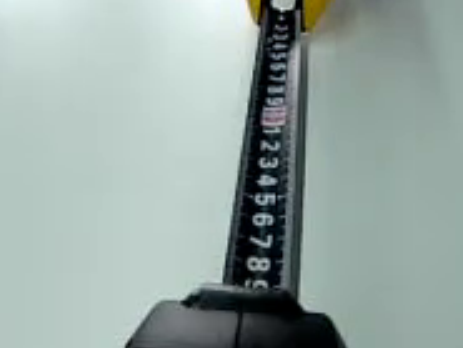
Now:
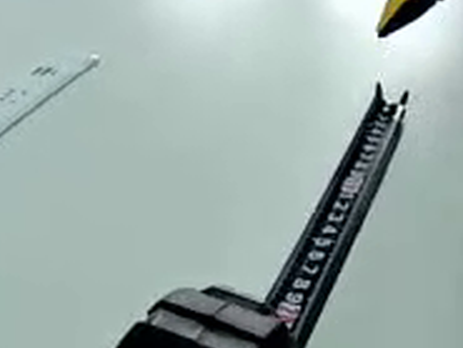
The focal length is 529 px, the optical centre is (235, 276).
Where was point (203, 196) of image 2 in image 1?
[98, 163]
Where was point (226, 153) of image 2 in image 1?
[109, 106]
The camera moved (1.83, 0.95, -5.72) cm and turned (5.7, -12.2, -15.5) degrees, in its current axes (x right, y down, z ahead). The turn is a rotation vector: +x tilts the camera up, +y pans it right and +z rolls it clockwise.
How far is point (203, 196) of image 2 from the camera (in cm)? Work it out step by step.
Same point in image 1: (98, 163)
Lens distortion: too large to triangulate
Depth by eye ≈ 29.8 cm
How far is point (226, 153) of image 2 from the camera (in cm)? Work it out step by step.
Same point in image 1: (109, 106)
Lens distortion: too large to triangulate
Depth by eye ≈ 32.6 cm
